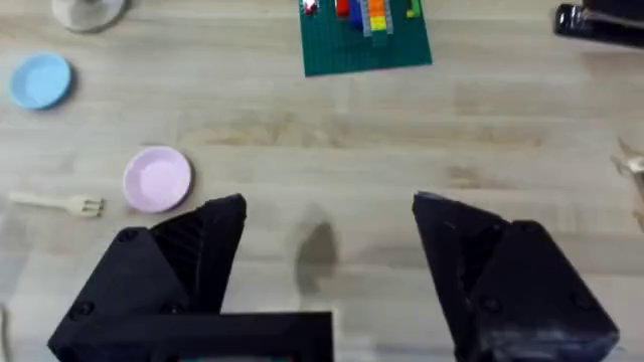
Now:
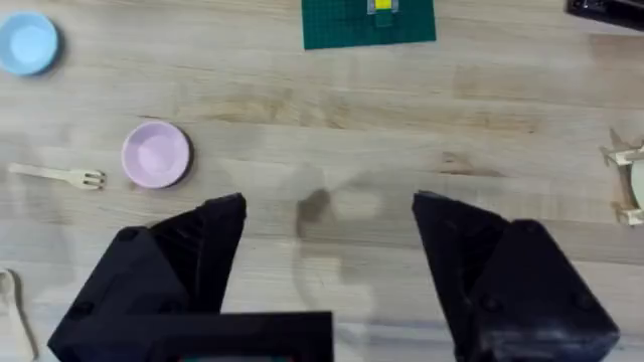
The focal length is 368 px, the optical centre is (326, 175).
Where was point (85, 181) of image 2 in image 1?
[84, 208]
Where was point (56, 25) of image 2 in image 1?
[71, 64]
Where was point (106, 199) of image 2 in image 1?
[104, 226]
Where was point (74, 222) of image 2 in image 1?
[70, 252]
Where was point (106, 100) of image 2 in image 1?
[111, 129]
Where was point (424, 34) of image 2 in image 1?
[420, 58]
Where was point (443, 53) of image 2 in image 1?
[440, 74]
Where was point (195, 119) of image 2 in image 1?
[198, 144]
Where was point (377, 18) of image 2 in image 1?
[373, 39]
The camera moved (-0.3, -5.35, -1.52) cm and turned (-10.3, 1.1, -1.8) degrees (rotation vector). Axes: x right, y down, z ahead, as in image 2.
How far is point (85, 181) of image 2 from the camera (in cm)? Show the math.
Match in image 1: (84, 208)
Lens distortion: small
Corrected for the turn = (84, 208) rotated by (10.3, -1.1, 1.8) degrees = (73, 134)
Shift in y = 134 − 181 = -47 px
Pixels from centre = 134 − 175 = -41 px
Depth = (focal length × move down − pixels from centre × move ahead) / shift = (368 × (-5.35) − (-41) × (-1.52)) / (-47) = (-1968.8 − 62.32) / (-47) = -2031.12 / (-47) = 43.2 cm
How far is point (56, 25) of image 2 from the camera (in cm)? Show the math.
Match in image 1: (71, 64)
Lens distortion: small
Corrected for the turn = (71, 64) rotated by (10.3, -1.1, 1.8) degrees = (45, -25)
Shift in y = -25 − 25 = -50 px
Pixels from centre = -25 − 175 = -200 px
Depth = (focal length × move down − pixels from centre × move ahead) / shift = (368 × (-5.35) − (-200) × (-1.52)) / (-50) = (-1968.8 − 304) / (-50) = -2272.8 / (-50) = 45.5 cm
